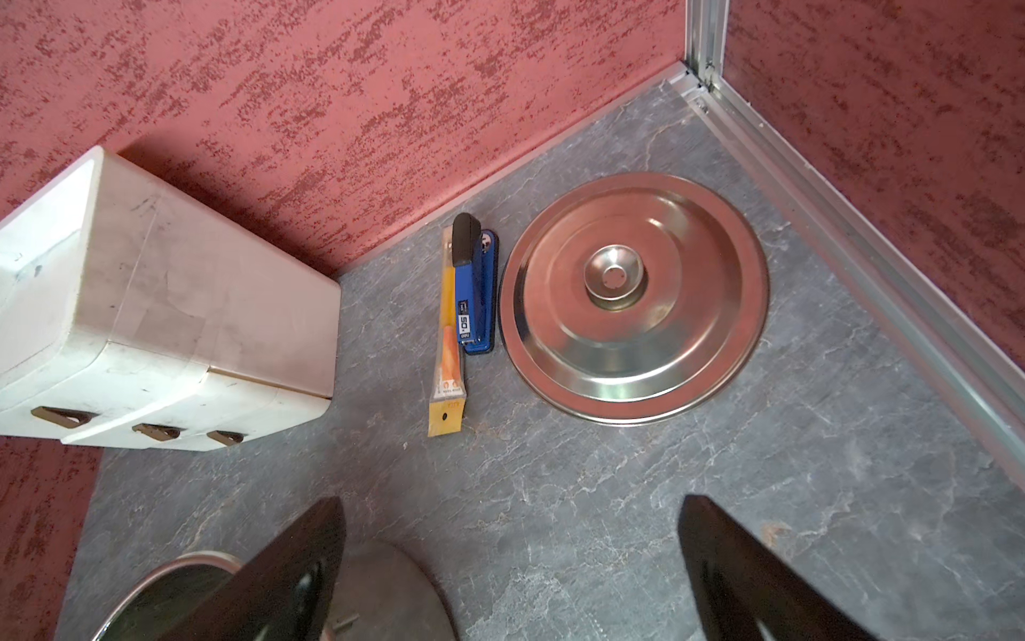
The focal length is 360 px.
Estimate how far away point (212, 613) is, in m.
0.060
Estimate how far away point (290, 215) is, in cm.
49.7
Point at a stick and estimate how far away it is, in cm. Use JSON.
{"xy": [447, 333], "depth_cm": 42.2}
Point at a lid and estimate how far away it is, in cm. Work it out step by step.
Pixel: (693, 267)
Edge pixels: (501, 325), (767, 270)
Apparent size = √((767 - 501)² + (325 - 270)²) = 272 px
Physical size ≈ 26.0 cm
Depth = focal length · physical size / apparent size = 360 · 26.0 / 272 = 34.4 cm
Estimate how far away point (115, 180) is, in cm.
32.8
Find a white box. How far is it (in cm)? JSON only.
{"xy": [167, 311], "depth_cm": 33.5}
